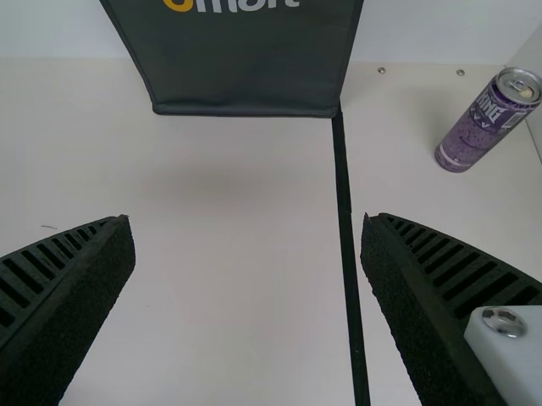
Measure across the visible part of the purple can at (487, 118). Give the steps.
Actual size ~ 6.0 cm
Endpoints: (472, 102), (504, 137)
Apparent size = sqrt((504 - 472)**2 + (137 - 102)**2) = 47 px
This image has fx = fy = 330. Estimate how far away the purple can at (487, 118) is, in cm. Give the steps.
Distance from the camera = focal length * actual size / apparent size = 330 * 6.0 / 47 = 42.1 cm
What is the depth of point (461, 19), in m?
0.523
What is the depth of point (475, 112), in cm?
40.6
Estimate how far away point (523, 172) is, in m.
0.503
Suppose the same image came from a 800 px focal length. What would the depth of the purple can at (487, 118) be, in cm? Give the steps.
Distance from the camera = focal length * actual size / apparent size = 800 * 6.0 / 47 = 102.1 cm
